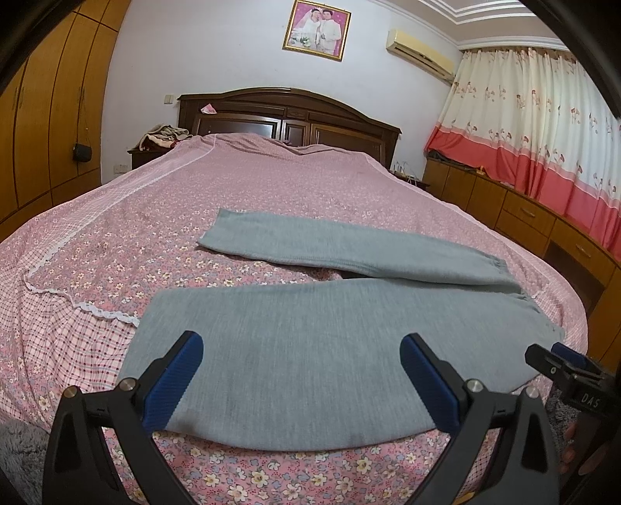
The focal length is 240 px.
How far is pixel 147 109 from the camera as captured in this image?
1.65 m

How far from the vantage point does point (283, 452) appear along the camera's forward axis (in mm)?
116

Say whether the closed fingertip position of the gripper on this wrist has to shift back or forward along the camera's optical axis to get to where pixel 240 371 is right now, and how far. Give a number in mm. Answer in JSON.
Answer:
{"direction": "forward", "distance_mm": 34}

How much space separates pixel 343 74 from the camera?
185.2 cm

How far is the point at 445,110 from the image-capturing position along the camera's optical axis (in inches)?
81.63

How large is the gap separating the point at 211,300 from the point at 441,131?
120.95 inches

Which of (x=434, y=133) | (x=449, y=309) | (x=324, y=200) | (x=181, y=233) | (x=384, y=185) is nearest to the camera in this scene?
(x=449, y=309)

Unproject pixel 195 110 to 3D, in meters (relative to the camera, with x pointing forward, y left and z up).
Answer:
(1.737, 0.992, 1.440)

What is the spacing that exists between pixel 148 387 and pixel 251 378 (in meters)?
0.11

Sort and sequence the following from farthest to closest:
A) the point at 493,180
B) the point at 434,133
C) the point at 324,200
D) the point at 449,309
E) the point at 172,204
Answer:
the point at 434,133, the point at 493,180, the point at 324,200, the point at 172,204, the point at 449,309

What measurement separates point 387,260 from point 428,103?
115.61 inches

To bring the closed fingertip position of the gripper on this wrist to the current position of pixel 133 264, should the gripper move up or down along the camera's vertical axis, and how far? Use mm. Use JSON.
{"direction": "up", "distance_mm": 34}

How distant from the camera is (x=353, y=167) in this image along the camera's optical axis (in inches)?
59.17

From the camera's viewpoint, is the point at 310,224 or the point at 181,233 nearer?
the point at 181,233

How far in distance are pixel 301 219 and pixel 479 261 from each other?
439mm

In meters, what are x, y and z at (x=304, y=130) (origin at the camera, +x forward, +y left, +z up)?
(2.002, -0.038, 1.261)

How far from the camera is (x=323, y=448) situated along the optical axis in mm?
119

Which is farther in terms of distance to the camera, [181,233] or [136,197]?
[136,197]

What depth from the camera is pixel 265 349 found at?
0.19 meters

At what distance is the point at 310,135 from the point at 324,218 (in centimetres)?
190.7

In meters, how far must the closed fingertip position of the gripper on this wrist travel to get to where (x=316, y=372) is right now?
0.07

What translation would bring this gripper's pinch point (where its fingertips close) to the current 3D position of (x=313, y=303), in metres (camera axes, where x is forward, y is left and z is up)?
(0.118, -0.013, -0.007)

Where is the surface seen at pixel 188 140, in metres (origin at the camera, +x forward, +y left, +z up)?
(1.530, 0.880, 0.971)

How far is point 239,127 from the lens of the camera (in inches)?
73.59

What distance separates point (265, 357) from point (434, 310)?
21.9cm

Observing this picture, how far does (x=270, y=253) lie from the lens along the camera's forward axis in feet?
1.07
